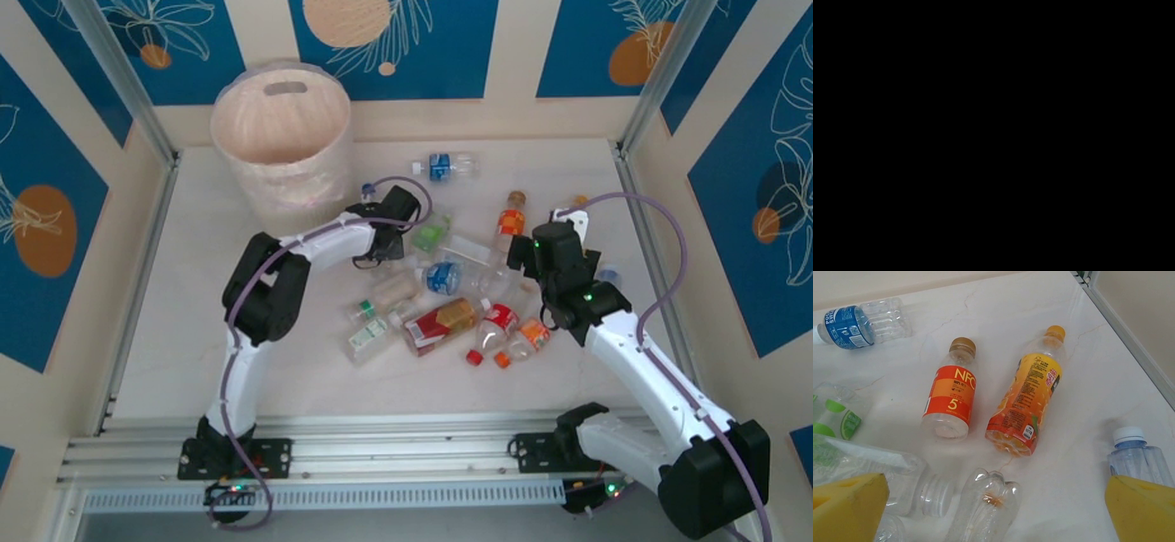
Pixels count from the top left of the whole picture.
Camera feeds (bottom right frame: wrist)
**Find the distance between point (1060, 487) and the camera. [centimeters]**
Estimated at 26.9 cm.

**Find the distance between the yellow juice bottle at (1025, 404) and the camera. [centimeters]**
Estimated at 25.9 cm.

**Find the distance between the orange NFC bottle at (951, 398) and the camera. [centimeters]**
Estimated at 26.6 cm.

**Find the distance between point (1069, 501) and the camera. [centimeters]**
Estimated at 26.1 cm.

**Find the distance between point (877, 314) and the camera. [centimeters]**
Estimated at 36.3 cm.

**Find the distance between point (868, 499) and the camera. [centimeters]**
Estimated at 8.2 cm.

